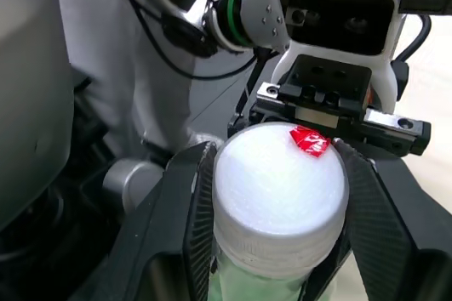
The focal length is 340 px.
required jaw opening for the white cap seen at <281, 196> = 1.4 in
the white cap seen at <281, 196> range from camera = 3.5 in
